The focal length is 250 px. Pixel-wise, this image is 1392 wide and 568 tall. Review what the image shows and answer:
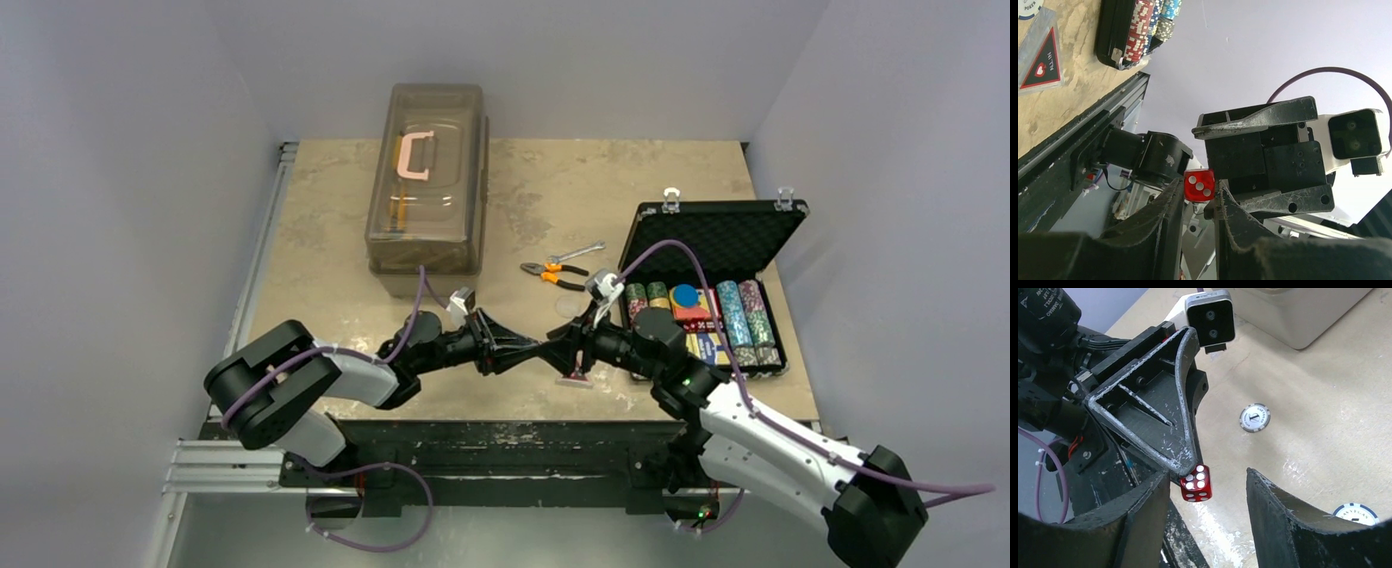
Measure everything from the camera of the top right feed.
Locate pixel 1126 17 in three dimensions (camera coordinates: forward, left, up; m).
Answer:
(0.280, 0.086, 0.135)

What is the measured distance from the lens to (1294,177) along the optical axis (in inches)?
8.60

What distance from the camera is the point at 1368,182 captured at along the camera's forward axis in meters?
0.843

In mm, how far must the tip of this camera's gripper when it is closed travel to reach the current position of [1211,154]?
81

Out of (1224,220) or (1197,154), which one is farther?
(1197,154)

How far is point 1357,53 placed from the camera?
2.089 feet

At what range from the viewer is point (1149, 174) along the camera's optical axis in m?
0.403

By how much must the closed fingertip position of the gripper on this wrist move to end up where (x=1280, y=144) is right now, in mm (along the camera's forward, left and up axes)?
(79, -72, 22)

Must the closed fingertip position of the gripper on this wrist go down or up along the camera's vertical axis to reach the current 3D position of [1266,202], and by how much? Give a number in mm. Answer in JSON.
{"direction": "down", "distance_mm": 20}

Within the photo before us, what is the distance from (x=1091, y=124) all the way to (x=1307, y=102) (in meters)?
0.315

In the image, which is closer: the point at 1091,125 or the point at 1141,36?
the point at 1141,36

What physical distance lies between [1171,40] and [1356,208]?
860 mm

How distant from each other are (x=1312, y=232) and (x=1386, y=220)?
285.3cm

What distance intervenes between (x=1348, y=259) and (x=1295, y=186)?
198 millimetres

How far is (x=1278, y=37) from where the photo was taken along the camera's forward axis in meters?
0.629

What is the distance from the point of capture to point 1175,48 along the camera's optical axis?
652 mm

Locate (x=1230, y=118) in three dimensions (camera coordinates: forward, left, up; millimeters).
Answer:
(217, -22, 18)

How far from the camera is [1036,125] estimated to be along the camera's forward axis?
0.776 ft

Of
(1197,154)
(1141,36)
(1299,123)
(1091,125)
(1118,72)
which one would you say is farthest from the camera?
(1197,154)

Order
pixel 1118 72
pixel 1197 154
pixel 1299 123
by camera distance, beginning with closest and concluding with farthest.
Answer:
pixel 1299 123
pixel 1118 72
pixel 1197 154

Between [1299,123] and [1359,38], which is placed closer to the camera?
[1299,123]

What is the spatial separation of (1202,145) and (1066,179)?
464 millimetres

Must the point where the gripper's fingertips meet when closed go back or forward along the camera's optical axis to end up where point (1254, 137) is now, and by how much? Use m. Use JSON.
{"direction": "forward", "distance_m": 0.076}

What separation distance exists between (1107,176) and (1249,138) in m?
0.420

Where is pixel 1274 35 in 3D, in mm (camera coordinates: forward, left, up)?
(627, -177, 264)

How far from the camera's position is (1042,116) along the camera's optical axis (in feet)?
0.788

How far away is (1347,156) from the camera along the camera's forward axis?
0.225 meters
